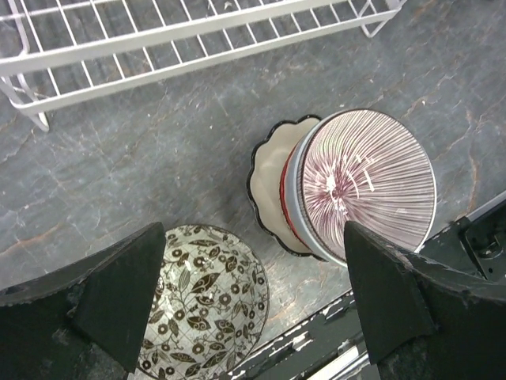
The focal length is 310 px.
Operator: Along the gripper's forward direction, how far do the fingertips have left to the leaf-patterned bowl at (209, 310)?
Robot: ~1.2 cm.
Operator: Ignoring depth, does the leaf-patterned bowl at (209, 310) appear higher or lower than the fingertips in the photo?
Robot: Lower.
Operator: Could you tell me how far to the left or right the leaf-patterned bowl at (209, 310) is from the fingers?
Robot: 4.1 cm left.
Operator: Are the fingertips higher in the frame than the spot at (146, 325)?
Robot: Yes.
